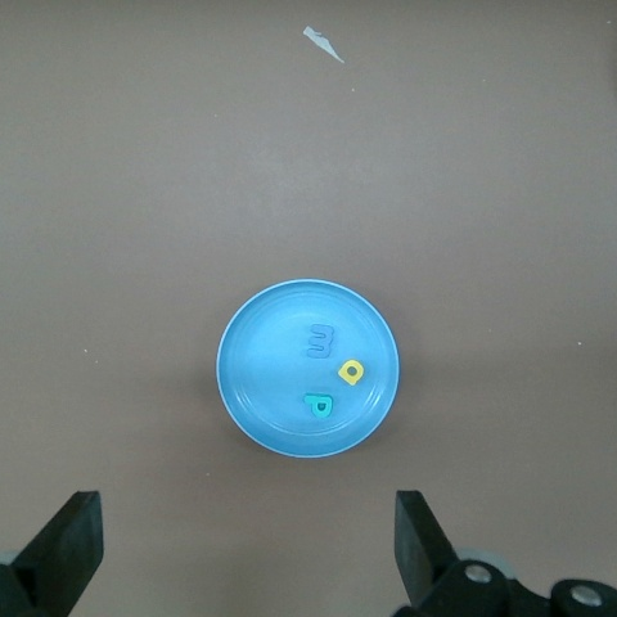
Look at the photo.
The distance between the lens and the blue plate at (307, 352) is 21.9 in.
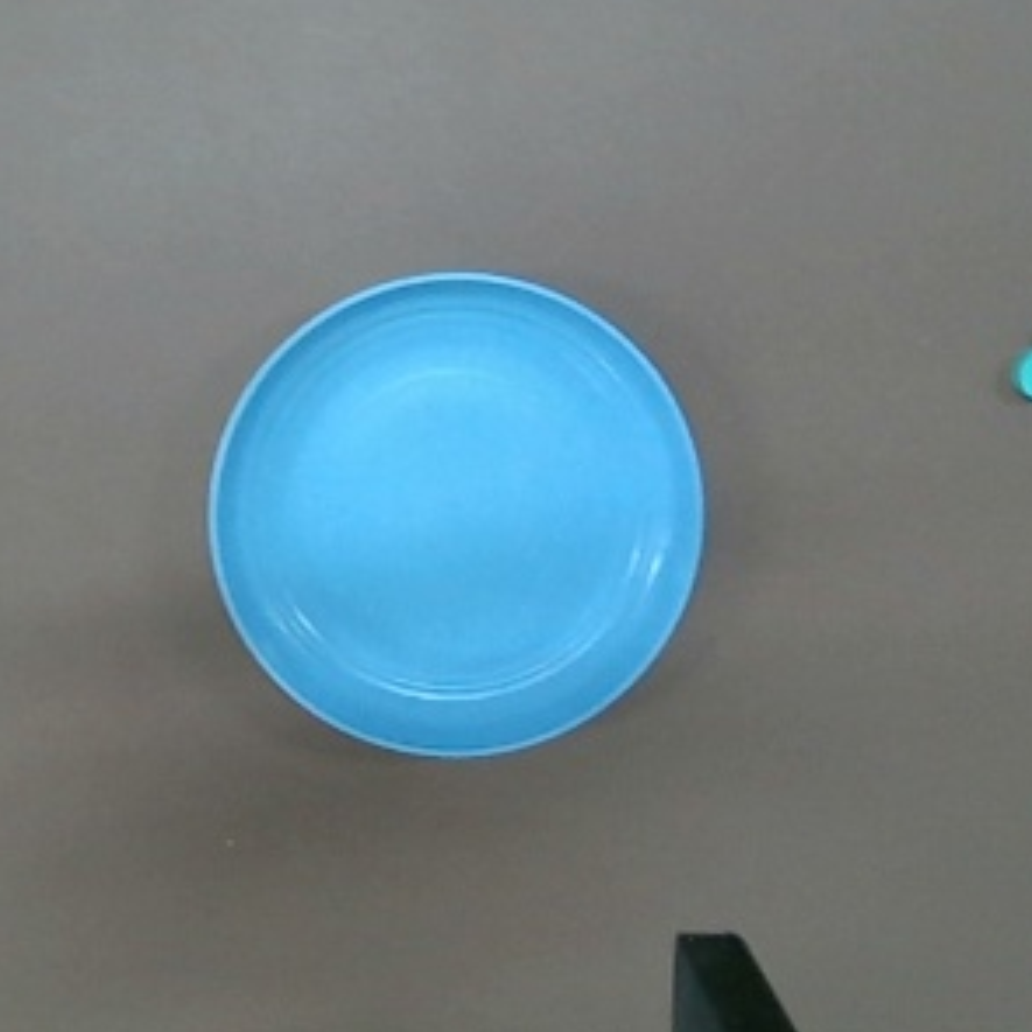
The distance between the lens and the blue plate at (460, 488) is 22.1 in.
